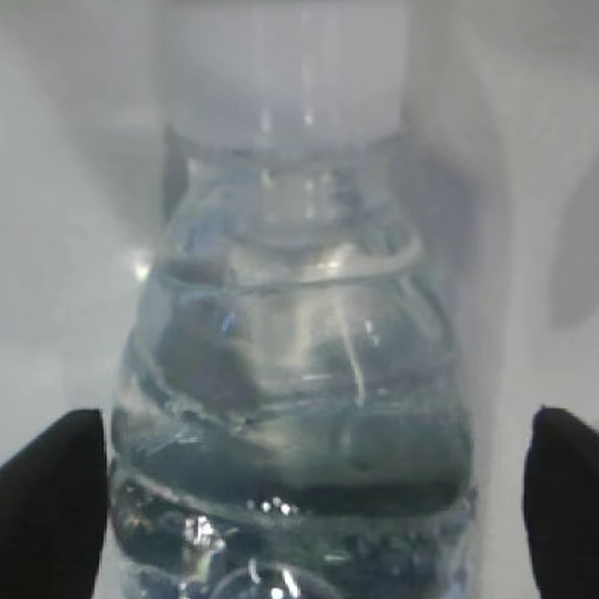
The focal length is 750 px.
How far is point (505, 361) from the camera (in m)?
0.145
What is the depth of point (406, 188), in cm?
13.2
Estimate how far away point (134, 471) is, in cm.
13.3
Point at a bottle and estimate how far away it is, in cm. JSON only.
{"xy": [290, 477], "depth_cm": 12.8}
